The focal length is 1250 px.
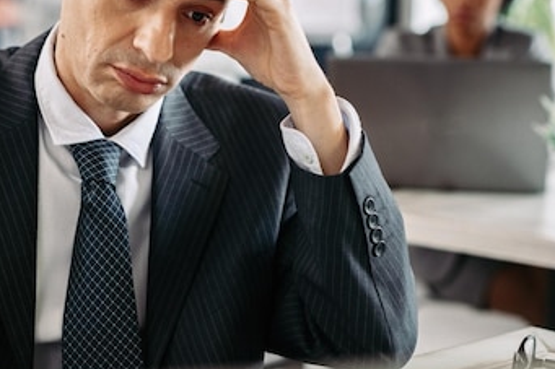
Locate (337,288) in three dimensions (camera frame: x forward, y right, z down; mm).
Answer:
(1371, 66, 115)

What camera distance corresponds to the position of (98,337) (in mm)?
1344

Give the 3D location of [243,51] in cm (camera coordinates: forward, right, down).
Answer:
(141, -4, -15)

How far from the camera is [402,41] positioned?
316 centimetres

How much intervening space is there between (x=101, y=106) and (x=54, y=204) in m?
0.12

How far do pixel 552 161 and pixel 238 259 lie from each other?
160cm

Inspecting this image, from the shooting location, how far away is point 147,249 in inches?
55.6

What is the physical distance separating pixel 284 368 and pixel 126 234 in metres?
0.79

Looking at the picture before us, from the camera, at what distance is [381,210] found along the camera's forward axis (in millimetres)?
1378

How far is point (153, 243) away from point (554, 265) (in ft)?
3.01

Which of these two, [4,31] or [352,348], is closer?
[352,348]

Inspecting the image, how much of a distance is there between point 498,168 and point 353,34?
391 cm

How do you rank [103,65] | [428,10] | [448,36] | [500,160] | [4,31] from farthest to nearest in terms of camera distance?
[428,10]
[4,31]
[448,36]
[500,160]
[103,65]

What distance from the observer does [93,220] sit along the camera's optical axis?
135 centimetres

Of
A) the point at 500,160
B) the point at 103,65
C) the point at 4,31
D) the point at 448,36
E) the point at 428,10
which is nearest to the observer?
the point at 103,65

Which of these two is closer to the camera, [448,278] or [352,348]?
[352,348]

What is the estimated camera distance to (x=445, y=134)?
2.41m

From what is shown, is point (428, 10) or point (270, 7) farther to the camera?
point (428, 10)

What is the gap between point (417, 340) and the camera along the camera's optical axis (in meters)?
1.47

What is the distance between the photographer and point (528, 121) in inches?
93.2

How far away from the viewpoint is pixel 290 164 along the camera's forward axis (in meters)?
1.41

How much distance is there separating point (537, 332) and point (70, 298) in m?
0.56

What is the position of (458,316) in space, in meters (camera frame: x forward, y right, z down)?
(2.48, 0.36, 0.26)
